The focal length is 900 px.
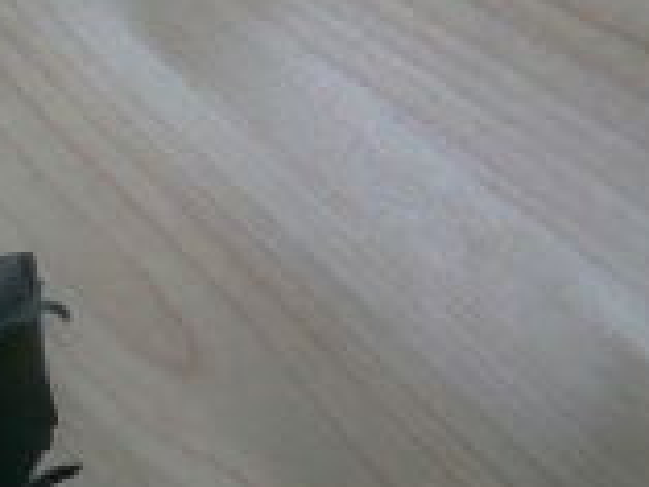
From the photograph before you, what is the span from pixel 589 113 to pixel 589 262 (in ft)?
0.073

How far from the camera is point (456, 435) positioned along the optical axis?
121mm

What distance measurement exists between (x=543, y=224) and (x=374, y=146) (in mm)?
27

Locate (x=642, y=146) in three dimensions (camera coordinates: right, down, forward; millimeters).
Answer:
(46, -14, 129)

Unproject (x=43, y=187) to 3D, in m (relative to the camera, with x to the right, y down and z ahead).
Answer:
(-0.042, -0.008, 0.134)

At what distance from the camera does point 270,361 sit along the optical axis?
12.5cm

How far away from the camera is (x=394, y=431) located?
122mm

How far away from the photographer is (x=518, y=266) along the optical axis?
0.415ft

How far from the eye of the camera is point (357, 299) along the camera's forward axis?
4.99 inches

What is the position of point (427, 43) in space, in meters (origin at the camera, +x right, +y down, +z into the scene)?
(0.016, -0.030, 0.136)

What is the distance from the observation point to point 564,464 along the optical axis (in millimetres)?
119

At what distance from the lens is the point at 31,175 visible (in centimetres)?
13.5

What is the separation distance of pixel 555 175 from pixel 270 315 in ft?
0.149

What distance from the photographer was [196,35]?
13.9 centimetres

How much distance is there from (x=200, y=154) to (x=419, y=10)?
0.040 m

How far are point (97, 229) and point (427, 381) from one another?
0.053 metres

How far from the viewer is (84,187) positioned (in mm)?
134

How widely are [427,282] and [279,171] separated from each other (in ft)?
0.089
